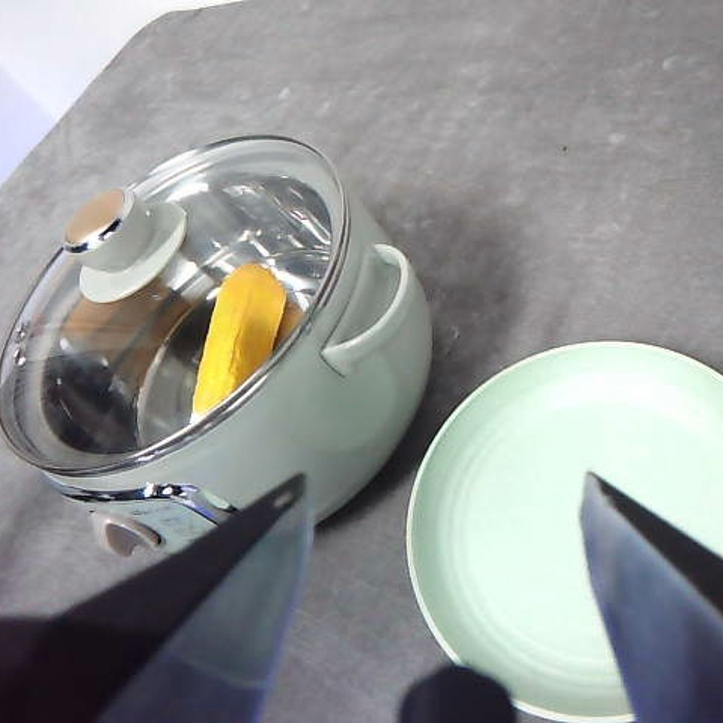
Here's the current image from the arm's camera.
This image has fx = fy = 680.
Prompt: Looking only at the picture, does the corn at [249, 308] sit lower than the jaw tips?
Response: no

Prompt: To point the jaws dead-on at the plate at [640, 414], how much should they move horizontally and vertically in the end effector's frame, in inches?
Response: right by 4.4 and down by 3.8

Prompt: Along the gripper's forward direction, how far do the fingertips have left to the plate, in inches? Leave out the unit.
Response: 9.2

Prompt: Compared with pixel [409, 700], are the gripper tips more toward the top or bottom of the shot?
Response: top

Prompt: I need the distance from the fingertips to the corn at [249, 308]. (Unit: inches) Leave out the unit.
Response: 13.6

